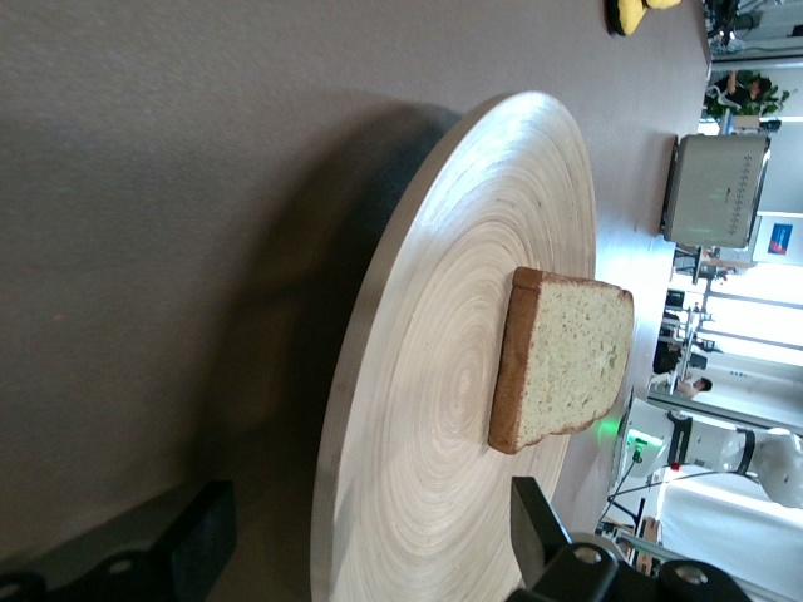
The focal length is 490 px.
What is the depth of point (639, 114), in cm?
66.1
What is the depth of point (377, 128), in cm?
18.4
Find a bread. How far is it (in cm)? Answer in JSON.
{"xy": [567, 339], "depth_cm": 31.8}
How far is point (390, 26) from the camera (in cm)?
18.0
